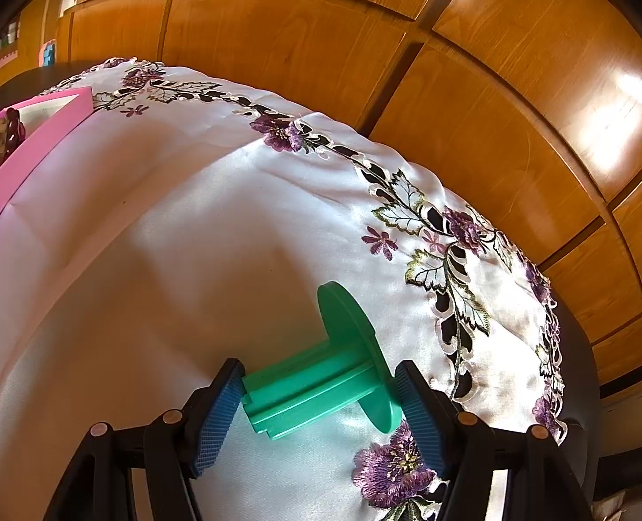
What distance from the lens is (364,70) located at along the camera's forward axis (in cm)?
27.7

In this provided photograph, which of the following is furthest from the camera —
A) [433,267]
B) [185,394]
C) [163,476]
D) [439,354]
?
[433,267]

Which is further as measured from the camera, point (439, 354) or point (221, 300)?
point (439, 354)

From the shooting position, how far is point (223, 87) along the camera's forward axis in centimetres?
25.8

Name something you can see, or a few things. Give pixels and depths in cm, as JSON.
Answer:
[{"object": "white embroidered tablecloth", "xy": [193, 229], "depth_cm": 14.1}, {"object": "green spool", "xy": [321, 386], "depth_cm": 9.4}]

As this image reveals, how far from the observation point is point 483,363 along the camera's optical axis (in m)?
0.167

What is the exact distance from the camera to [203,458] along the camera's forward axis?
0.057 m

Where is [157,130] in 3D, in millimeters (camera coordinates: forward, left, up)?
(177, 134, 113)

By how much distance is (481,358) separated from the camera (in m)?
0.169

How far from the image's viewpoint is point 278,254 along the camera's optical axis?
0.506 ft

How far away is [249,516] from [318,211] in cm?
18.2

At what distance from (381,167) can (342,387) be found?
0.216 m

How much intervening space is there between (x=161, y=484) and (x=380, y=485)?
0.106 meters

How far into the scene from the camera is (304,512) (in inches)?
3.13

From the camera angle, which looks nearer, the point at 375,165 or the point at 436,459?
the point at 436,459

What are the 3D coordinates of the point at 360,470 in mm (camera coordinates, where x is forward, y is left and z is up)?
(99, -19, -99)

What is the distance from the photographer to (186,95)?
22.2 centimetres

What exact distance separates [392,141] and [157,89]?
0.301 m
